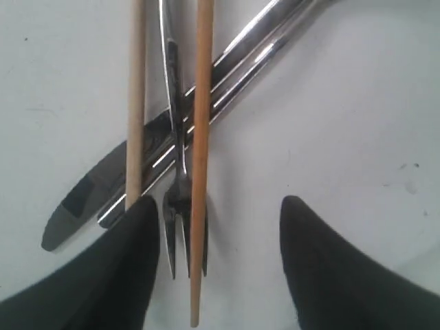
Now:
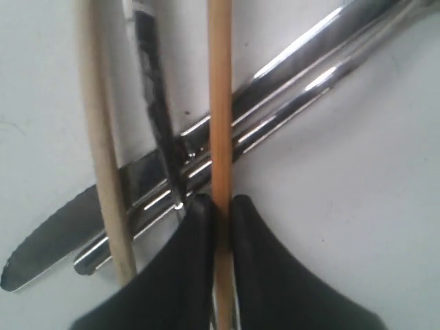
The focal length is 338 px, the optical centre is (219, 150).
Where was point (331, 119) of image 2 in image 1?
[278, 91]
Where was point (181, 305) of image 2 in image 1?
on the gripper
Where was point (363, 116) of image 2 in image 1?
[301, 87]
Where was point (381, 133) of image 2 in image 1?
[316, 98]
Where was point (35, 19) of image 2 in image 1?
[62, 42]
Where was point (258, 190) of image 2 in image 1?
[234, 151]
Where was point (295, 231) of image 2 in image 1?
[266, 181]
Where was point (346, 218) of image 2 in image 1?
[303, 167]
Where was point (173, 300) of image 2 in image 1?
on the gripper
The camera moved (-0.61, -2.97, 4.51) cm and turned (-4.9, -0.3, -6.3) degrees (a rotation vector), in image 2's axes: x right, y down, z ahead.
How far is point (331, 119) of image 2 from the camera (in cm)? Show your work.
In image 1: (278, 91)
Lens distortion: small
Without the rotation = (278, 91) rotated by (4.9, 0.3, 6.3) degrees = (289, 68)
Shift in y = 68 - 119 = -51 px
Pixels from centre = 68 - 150 = -82 px
Depth = (focal length * move down - pixels from centre * move ahead) / shift = (338 * (-2.97) - (-82) * 4.51) / (-51) = (-1003.86 - (-369.82)) / (-51) = -634.04 / (-51) = 12.4 cm
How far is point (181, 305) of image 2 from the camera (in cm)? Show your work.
In image 1: it moves with the camera, so can't triangulate
Depth by eye ~ 6.8 cm
